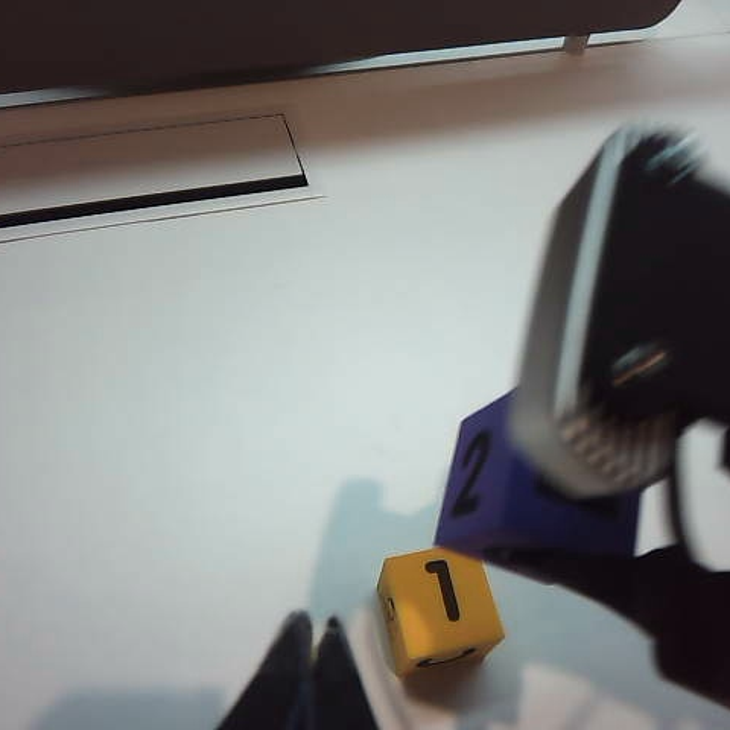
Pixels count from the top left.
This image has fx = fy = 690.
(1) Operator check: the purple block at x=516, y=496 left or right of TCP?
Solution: right
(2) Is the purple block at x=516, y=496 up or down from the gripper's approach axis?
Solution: down
